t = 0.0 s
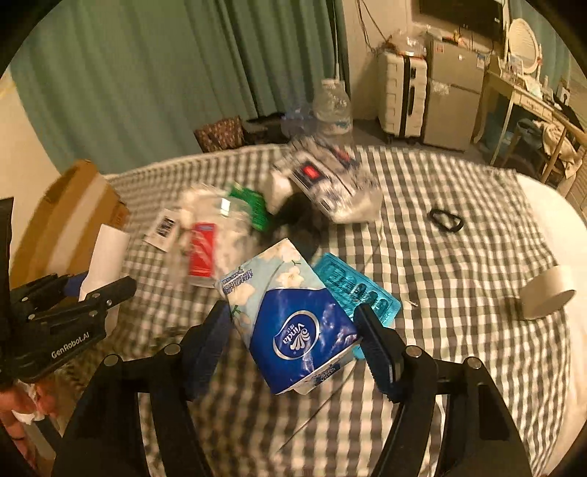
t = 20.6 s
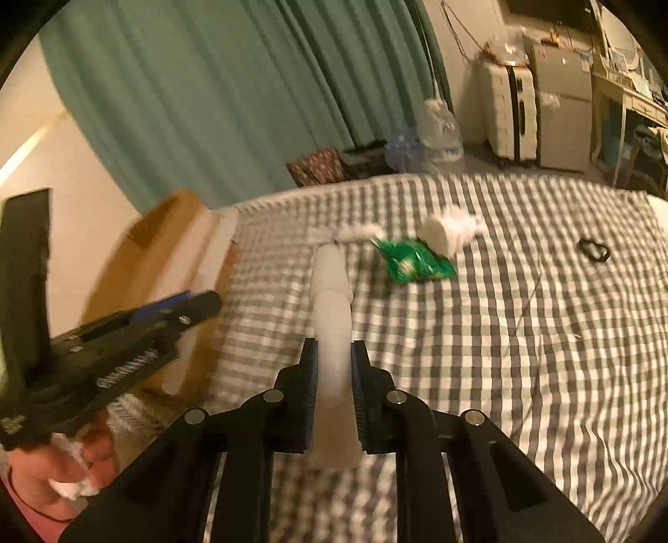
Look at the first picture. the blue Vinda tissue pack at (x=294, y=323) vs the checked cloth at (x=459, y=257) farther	the checked cloth
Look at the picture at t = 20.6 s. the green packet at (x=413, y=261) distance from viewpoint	0.26 m
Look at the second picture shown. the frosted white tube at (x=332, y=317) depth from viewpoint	0.13 m
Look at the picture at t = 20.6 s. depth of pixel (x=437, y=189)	0.33 m
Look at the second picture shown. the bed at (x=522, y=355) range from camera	0.17 m
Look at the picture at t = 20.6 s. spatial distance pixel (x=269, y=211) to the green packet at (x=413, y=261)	0.29 m
